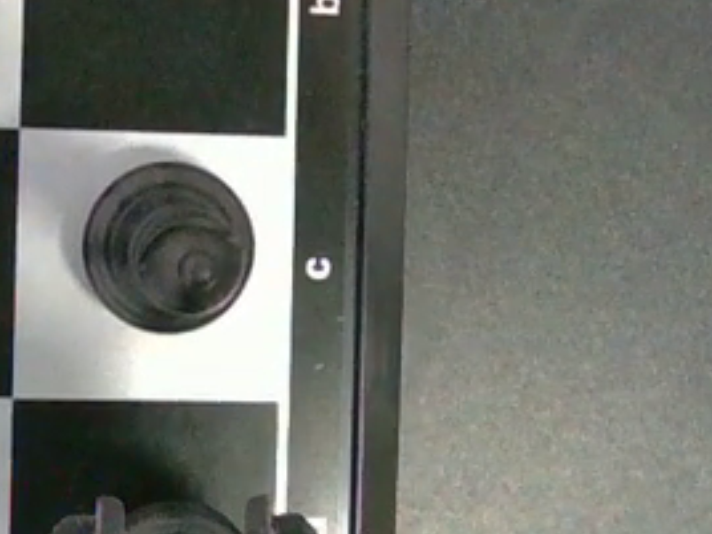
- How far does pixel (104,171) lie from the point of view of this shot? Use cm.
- 11.9 cm
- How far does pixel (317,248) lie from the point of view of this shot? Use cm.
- 12.6 cm
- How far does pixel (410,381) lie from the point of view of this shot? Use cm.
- 14.6 cm
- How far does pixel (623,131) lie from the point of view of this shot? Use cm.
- 15.3 cm
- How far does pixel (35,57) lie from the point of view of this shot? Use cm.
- 11.6 cm
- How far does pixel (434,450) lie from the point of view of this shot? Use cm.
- 14.8 cm
